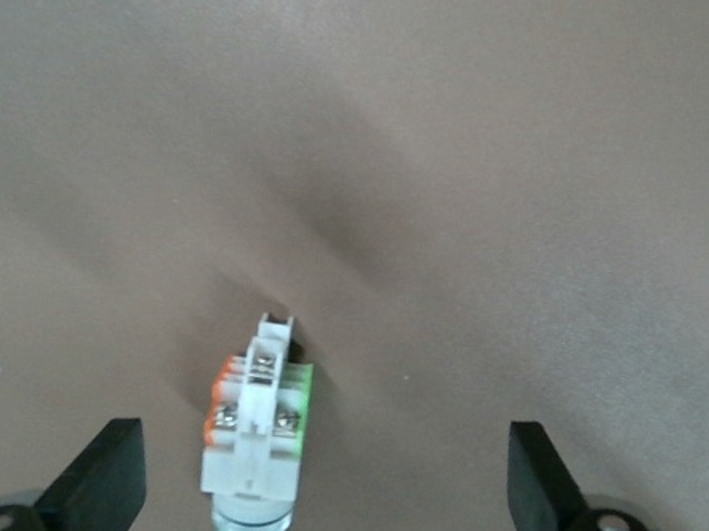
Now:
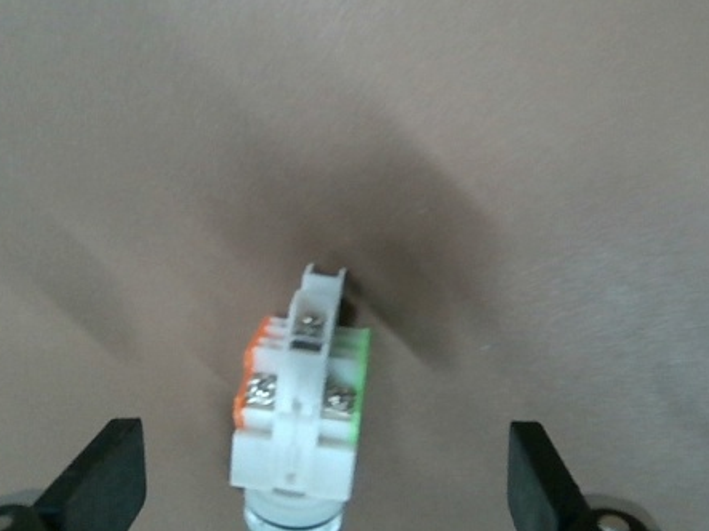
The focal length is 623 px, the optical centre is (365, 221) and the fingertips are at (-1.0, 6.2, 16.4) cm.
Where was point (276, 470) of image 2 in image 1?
[237, 478]
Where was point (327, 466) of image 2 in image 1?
[278, 474]
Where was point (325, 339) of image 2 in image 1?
[276, 375]
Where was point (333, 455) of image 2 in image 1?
[283, 465]
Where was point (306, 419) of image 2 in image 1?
[261, 437]
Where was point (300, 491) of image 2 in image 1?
[256, 495]
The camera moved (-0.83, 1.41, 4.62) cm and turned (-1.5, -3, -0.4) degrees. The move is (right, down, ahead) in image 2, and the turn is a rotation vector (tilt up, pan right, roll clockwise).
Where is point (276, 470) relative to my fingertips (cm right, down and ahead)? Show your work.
Match in image 1: (237, 478)
Lens distortion: small
Corrected for the turn = (237, 478) rotated by (1.5, 3, 0.4) degrees = (270, 456)
Shift in y = 456 - 470 = -14 px
Pixels from centre = 456 - 221 = 235 px
Depth = (focal length * move down - pixels from centre * move ahead) / shift = (623 * 1.41 - 235 * 4.62) / (-14) = (878.43 - 1085.7) / (-14) = -207.27 / (-14) = 14.8 cm
Right of the camera = (x - centre x) * depth / focal length = (276 - 365) * 14.8 / 623 = -2.1 cm
Down from the camera = (y - centre y) * depth / focal length = (470 - 221) * 14.8 / 623 = 5.9 cm
From the fingertips = (right, down, depth) - fingertips = (-2.1, 5.9, 14.8) - (-1.0, 6.2, 16.4) = (-1.1, -0.3, -1.6) cm
If I closed now, would that point be between the fingertips? yes
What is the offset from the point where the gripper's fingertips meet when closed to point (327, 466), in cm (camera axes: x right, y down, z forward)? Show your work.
Match in image 1: (278, 474)
Lens distortion: small
Corrected for the turn = (278, 474) rotated by (1.5, 3, 0.4) degrees = (310, 453)
Shift in x = 310 - 327 = -17 px
Pixels from centre = 310 - 365 = -55 px
Depth = (focal length * move right - pixels from centre * move ahead) / shift = (623 * (-0.83) - (-55) * 4.62) / (-17) = (-517.09 - (-254.1)) / (-17) = -262.99 / (-17) = 15.5 cm
Right of the camera = (x - centre x) * depth / focal length = (327 - 365) * 15.5 / 623 = -0.9 cm
Down from the camera = (y - centre y) * depth / focal length = (466 - 221) * 15.5 / 623 = 6.1 cm
From the fingertips = (right, down, depth) - fingertips = (-0.9, 6.1, 15.5) - (-1.0, 6.2, 16.4) = (0.1, -0.1, -0.9) cm
If I closed now, would that point be between the fingertips? yes
